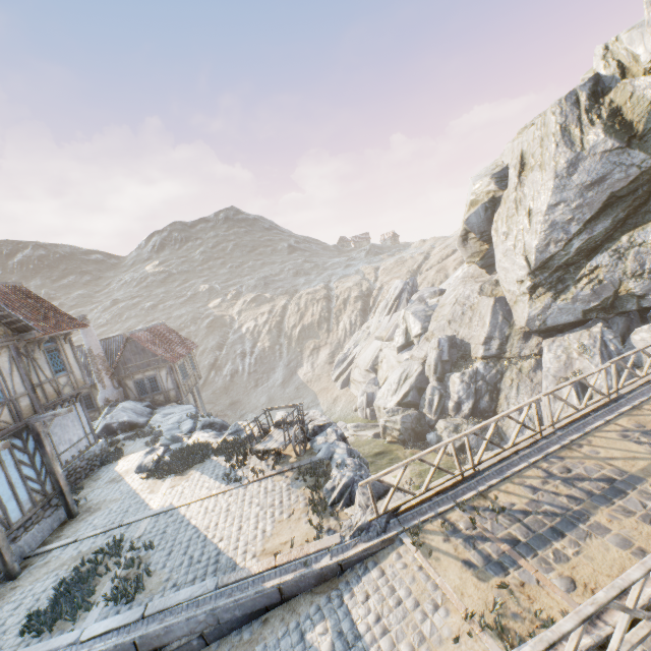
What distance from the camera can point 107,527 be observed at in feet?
36.3

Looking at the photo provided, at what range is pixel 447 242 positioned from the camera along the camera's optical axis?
67875mm

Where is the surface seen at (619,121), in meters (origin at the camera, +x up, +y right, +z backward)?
(10.92, 15.76, -17.42)

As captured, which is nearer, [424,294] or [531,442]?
[531,442]

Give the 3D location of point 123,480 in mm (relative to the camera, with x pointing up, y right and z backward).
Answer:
(-6828, -8888, -14328)

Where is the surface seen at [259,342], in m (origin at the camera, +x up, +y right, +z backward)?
(-2.92, -11.41, -56.62)

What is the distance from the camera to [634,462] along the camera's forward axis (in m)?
7.89

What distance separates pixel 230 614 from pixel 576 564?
23.2ft

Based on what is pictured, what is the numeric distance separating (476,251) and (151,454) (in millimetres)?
31596

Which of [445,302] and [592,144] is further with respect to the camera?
[445,302]

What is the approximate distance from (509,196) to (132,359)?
3101 centimetres

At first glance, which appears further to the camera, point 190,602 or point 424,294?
point 424,294

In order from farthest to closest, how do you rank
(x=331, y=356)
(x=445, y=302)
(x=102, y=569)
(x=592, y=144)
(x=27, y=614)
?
(x=331, y=356), (x=445, y=302), (x=592, y=144), (x=102, y=569), (x=27, y=614)

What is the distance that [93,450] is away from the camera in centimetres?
1658

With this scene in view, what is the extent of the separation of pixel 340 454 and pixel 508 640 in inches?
273

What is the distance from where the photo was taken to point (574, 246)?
1941cm

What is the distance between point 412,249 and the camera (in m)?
79.9

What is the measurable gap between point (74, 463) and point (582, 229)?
29.7m

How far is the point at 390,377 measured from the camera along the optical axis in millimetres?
33375

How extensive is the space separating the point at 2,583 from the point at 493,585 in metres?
13.6

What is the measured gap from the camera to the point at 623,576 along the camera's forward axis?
446 centimetres

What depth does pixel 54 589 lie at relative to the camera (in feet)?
27.9

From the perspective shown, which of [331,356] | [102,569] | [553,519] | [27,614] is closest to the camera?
[553,519]
